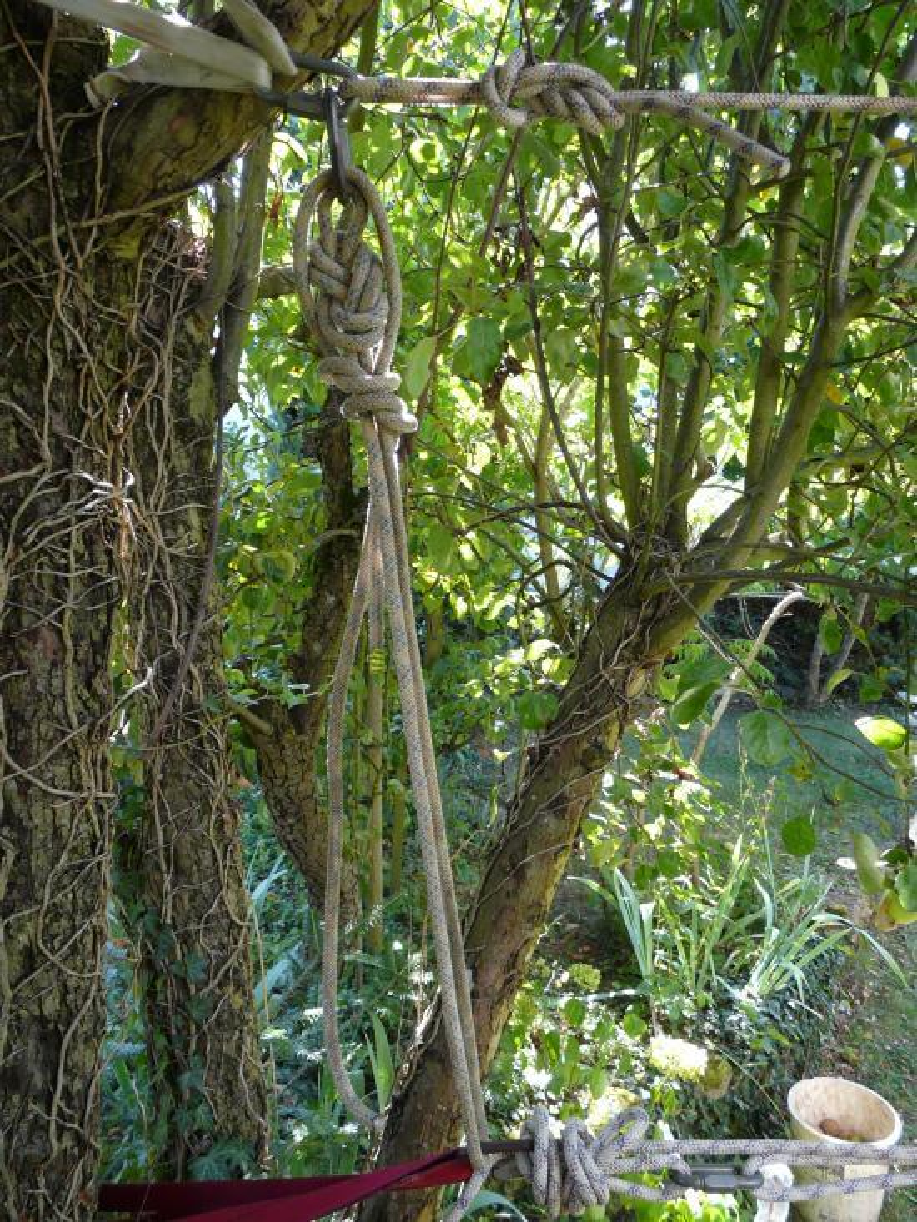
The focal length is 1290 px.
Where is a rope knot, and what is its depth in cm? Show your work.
Location: (352, 304)
Endpoints: (329, 177), (382, 427)
Size in pixels = √((382 − 329)² + (427 − 177)²) = 256 px
True size ≈ 26.1 cm
Distance = focal length × true size / size in pixels = 1290 × 26.1 / 256 = 131.5 cm
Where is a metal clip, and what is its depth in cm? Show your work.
Location: (337, 140)
Endpoints: (330, 89), (344, 199)
Size in pixels = √((344 − 330)² + (199 − 89)²) = 111 px
True size ≈ 10.8 cm
Distance = focal length × true size / size in pixels = 1290 × 10.8 / 111 = 125.5 cm
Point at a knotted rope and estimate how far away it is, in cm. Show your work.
Location: (385, 587)
Endpoints: (352, 170), (477, 1179)
Size in pixels = √((477 − 352)² + (1179 − 170)²) = 1017 px
True size ≈ 105.9 cm
Distance = focal length × true size / size in pixels = 1290 × 105.9 / 1017 = 134.3 cm
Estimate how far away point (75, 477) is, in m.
1.67
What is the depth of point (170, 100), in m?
1.50
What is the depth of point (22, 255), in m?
1.59
